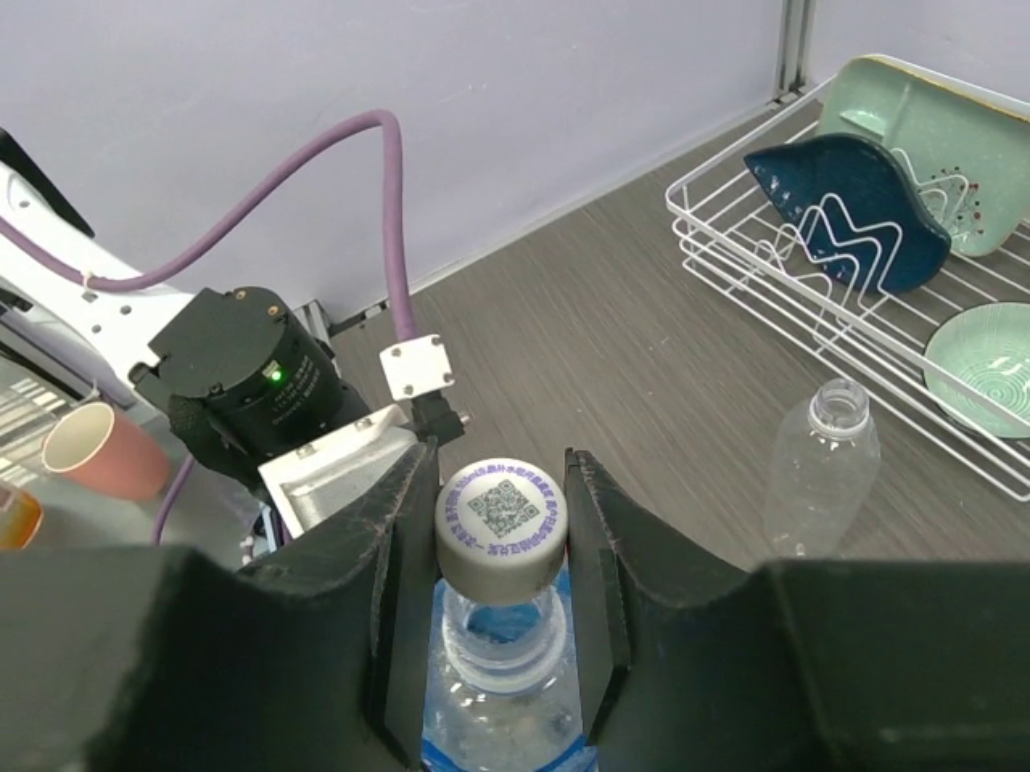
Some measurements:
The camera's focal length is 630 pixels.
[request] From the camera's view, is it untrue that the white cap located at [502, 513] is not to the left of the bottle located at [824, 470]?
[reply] yes
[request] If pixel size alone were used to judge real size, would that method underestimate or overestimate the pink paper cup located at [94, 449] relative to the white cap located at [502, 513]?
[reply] underestimate
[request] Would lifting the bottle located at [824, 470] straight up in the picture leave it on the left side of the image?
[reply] no
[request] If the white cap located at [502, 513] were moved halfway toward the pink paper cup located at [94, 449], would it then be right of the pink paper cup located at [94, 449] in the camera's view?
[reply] yes
